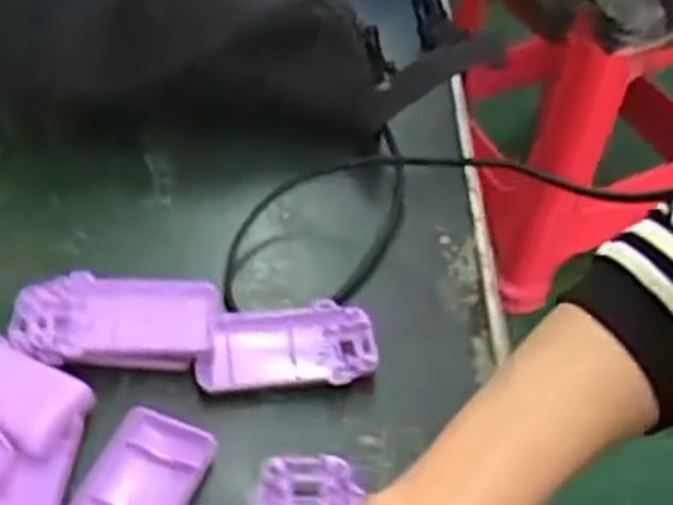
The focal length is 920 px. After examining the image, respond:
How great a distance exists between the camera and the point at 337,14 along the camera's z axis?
0.600 meters

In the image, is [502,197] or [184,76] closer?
[184,76]

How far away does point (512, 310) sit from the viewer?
1.534 m

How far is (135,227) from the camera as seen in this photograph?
0.566 metres

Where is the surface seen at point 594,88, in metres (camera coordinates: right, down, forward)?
(0.359, -0.225, 1.339)

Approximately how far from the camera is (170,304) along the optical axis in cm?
48.8

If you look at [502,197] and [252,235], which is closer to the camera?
[252,235]

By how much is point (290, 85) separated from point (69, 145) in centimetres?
14.9

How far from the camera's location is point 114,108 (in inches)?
23.42

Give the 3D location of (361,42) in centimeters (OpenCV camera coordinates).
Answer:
(1.5, -13.2, 60.6)

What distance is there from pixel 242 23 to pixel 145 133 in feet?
0.313

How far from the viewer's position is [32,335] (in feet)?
1.545

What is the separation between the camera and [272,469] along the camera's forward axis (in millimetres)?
427

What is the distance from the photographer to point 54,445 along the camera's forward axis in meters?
0.428

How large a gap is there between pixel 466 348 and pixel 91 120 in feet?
0.926

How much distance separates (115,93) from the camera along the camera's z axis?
0.589m

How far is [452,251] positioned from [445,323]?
56 mm

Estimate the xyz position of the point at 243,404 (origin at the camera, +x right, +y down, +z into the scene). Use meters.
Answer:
(-0.049, 0.080, 0.477)

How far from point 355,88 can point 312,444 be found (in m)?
0.243

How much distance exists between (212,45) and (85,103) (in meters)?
0.090
